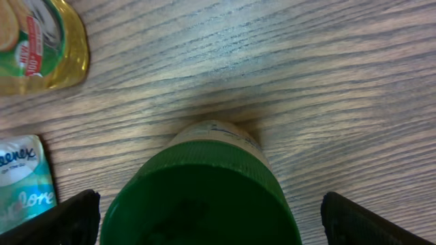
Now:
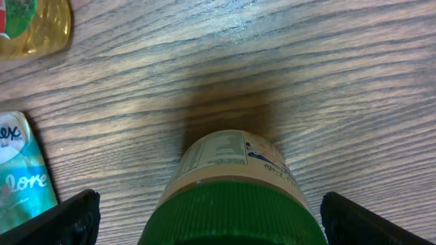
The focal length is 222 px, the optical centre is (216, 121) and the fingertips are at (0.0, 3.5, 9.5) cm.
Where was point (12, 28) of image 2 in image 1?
[45, 69]
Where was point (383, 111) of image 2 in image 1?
[350, 138]
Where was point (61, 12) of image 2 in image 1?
[81, 52]
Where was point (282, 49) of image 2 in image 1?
[264, 86]
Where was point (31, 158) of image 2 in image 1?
[42, 177]
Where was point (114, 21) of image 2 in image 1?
[124, 60]
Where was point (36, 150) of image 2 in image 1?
[46, 170]
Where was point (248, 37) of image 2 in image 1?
[235, 75]
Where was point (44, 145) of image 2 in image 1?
[53, 166]
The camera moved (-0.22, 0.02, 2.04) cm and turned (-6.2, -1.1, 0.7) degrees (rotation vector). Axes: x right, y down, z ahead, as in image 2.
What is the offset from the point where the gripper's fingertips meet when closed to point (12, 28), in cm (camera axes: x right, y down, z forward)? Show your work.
Same point in image 1: (45, 69)
Lens distortion: small
Corrected for the turn = (45, 69) rotated by (6.2, 1.1, -0.7) degrees = (46, 46)
Shift in x = 46 - 12 = 34 px
Pixels from centre = 46 - 216 = -170 px
Depth = (focal length × move right - pixels from centre × move ahead) / shift = (222 × (-0.22) - (-170) × 2.04) / 34 = (-48.84 - (-346.8)) / 34 = 297.96 / 34 = 8.8 cm
Right of the camera = (x - centre x) × depth / focal length = (12 - 216) × 8.8 / 222 = -8.1 cm
Down from the camera = (y - centre y) × depth / focal length = (28 - 121) × 8.8 / 222 = -3.7 cm
From the fingertips = (right, down, depth) - fingertips = (-8.1, -3.7, 8.8) - (0.0, 3.5, 9.5) = (-8.1, -7.2, -0.7) cm
Between the fingers? no
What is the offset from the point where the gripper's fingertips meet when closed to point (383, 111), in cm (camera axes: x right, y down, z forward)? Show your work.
Same point in image 1: (350, 138)
Lens distortion: small
Corrected for the turn = (350, 138) rotated by (6.2, 1.1, -0.7) degrees = (356, 112)
Shift in x = 356 - 383 = -27 px
Pixels from centre = 356 - 216 = 140 px
Depth = (focal length × move right - pixels from centre × move ahead) / shift = (222 × (-0.22) - 140 × 2.04) / (-27) = (-48.84 - 285.6) / (-27) = -334.44 / (-27) = 12.4 cm
Right of the camera ≈ 9.5 cm
Down from the camera ≈ -0.5 cm
From the fingertips = (right, down, depth) - fingertips = (9.5, -0.5, 12.4) - (0.0, 3.5, 9.5) = (9.5, -4.0, 2.9) cm
Between the fingers? no
